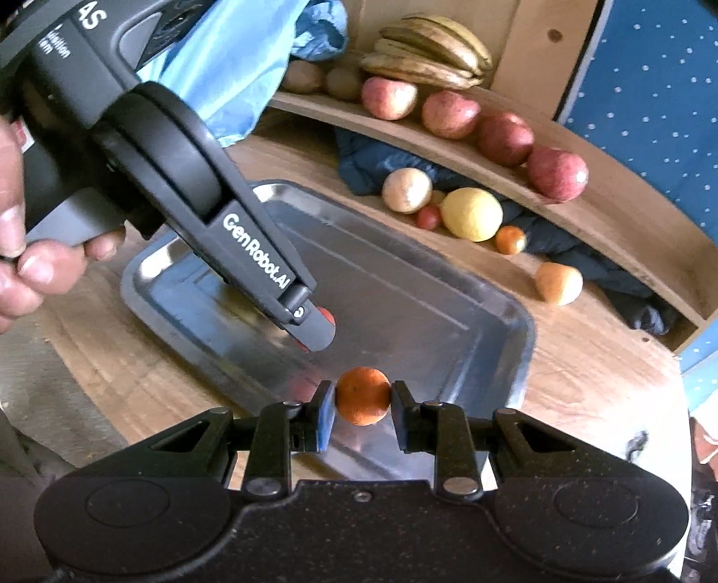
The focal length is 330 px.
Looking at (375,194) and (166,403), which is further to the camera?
(375,194)

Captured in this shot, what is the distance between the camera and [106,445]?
14.6cm

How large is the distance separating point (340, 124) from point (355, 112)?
0.029 meters

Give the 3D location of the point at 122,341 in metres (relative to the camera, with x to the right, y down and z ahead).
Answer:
(-0.168, 0.024, 0.192)

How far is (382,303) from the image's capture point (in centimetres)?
25.9

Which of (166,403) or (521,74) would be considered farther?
(521,74)

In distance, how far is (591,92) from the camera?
27.4cm

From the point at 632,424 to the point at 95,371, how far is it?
44.0 cm

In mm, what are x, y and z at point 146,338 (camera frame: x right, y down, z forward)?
(-150, 22, 198)

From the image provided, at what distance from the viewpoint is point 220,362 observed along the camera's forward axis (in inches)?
7.88

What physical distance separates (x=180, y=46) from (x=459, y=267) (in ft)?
1.239

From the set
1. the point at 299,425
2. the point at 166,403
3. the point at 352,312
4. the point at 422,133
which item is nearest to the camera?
the point at 299,425

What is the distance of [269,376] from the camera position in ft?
0.666

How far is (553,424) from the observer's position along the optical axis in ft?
0.705

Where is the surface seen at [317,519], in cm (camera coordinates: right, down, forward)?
(-0.7, 3.5, 4.7)

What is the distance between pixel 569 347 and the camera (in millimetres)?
268

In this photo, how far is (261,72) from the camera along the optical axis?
1.062ft

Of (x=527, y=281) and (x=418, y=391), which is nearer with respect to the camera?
(x=418, y=391)

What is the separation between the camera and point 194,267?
0.802 feet

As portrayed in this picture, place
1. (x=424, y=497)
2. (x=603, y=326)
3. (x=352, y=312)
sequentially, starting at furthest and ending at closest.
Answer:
1. (x=603, y=326)
2. (x=352, y=312)
3. (x=424, y=497)

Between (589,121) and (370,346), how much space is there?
0.383m

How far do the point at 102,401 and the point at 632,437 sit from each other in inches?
16.50

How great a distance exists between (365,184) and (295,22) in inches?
10.26
